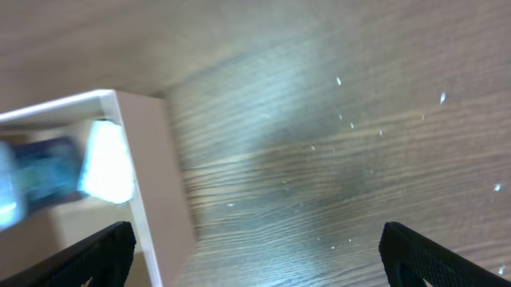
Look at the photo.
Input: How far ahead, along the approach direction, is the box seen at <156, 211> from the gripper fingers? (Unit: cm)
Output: About 12.1 cm, forward only.
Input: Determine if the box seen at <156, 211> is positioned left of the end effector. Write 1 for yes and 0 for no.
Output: 1
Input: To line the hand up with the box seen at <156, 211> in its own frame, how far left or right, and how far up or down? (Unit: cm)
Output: It's 9.1 cm to the left and 8.8 cm down in the gripper's frame.
